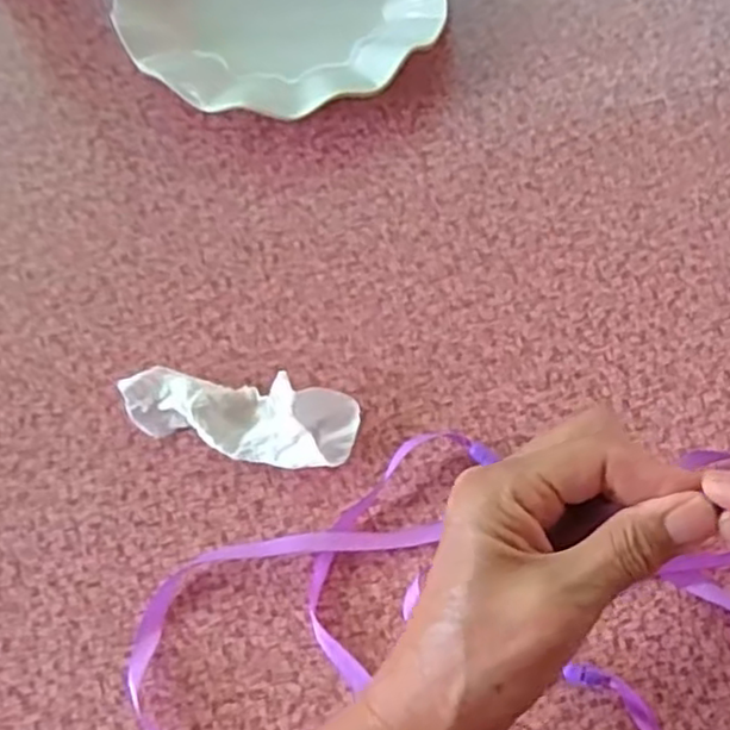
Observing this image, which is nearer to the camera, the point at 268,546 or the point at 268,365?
the point at 268,546

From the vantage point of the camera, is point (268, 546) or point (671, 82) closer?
point (268, 546)

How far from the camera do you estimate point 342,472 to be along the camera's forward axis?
1.284 ft

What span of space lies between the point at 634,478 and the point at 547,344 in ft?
0.51

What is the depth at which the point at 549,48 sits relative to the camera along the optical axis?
1.590 ft

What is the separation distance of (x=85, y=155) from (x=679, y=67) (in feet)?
1.10

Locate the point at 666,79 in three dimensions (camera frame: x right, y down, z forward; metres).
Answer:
(0.173, -0.161, 0.465)

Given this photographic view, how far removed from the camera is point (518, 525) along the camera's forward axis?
0.830 ft

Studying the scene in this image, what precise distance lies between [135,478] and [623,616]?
23.8 centimetres

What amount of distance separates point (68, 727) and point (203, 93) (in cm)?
32.5

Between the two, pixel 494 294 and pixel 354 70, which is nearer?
pixel 494 294

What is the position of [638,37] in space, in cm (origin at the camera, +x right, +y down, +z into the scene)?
(16.1, -18.8, 48.0)

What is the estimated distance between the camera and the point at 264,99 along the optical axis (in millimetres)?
464

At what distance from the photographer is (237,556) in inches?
14.83

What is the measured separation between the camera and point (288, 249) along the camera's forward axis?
17.63 inches

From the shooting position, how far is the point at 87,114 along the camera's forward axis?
1.638 feet

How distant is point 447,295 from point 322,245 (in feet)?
0.24

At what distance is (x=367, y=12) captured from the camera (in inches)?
19.71

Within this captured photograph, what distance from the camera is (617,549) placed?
9.68 inches

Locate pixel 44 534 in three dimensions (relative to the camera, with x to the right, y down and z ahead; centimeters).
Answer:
(-14.6, 8.1, 39.6)

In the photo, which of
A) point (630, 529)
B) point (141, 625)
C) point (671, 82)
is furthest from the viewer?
point (671, 82)

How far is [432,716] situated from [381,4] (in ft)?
1.33

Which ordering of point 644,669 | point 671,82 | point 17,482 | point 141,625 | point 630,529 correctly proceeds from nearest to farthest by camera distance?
1. point 630,529
2. point 644,669
3. point 141,625
4. point 17,482
5. point 671,82
